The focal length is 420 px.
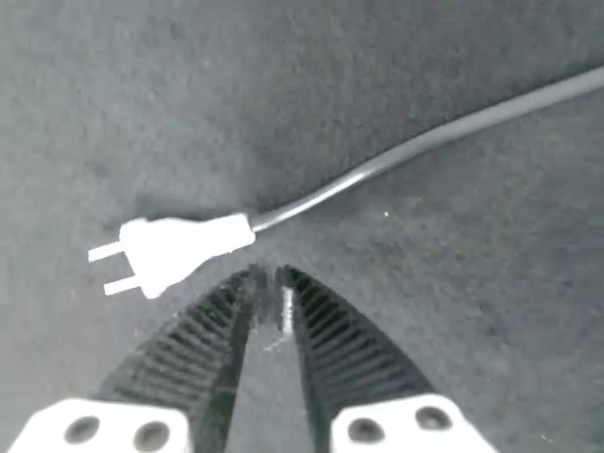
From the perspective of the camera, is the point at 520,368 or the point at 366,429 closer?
the point at 366,429

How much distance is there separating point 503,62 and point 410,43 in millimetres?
23

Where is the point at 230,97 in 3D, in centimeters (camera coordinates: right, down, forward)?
(-2.3, -3.6, 11.9)

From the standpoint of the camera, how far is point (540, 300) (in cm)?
12.7

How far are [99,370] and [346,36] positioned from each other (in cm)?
15.5

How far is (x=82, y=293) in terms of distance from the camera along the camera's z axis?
0.514 feet

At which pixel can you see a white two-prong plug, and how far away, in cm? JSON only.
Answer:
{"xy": [170, 250], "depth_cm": 13.3}

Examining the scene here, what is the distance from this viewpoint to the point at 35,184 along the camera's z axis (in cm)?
14.2

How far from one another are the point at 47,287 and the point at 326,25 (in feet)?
0.443

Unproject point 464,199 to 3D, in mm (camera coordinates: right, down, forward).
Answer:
(43, -8, 119)

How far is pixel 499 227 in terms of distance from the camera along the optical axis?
0.120m

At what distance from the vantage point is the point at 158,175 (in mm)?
132

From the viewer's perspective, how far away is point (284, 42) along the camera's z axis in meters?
0.111

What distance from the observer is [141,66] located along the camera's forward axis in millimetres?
120

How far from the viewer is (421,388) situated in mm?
86

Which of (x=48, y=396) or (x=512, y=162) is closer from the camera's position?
(x=512, y=162)

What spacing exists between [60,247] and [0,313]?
0.157ft

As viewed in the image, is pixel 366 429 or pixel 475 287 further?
pixel 475 287
